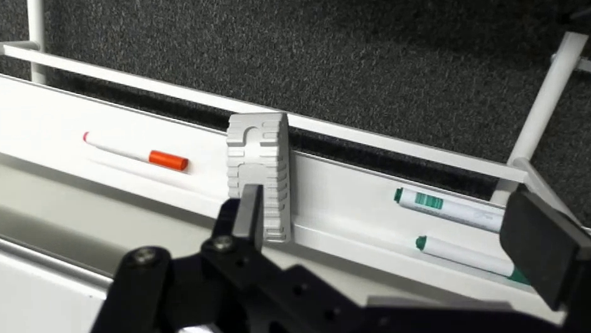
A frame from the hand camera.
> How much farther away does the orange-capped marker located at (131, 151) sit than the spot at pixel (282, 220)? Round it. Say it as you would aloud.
Eight centimetres.
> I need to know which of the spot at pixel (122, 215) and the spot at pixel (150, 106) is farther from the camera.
The spot at pixel (150, 106).
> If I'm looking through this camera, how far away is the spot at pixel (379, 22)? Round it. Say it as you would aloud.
One hundred four centimetres.
